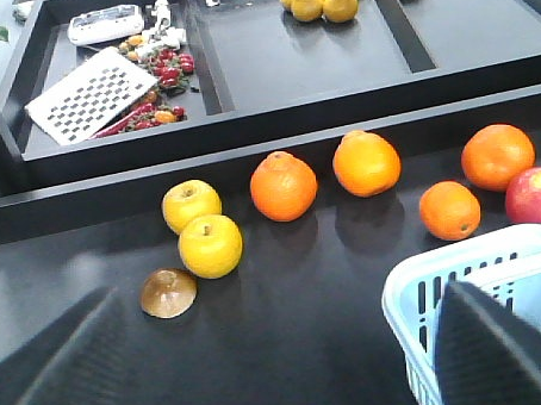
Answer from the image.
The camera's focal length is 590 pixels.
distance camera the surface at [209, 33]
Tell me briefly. Roughly 1.31 m from the viewpoint.
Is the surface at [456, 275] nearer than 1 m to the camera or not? Yes
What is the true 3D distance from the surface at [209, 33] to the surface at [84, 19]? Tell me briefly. Somewhere around 0.28 m.
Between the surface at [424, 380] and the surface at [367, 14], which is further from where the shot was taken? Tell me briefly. The surface at [367, 14] is more distant.
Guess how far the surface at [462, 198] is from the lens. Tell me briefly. The camera is 0.72 m from the surface at [462, 198].
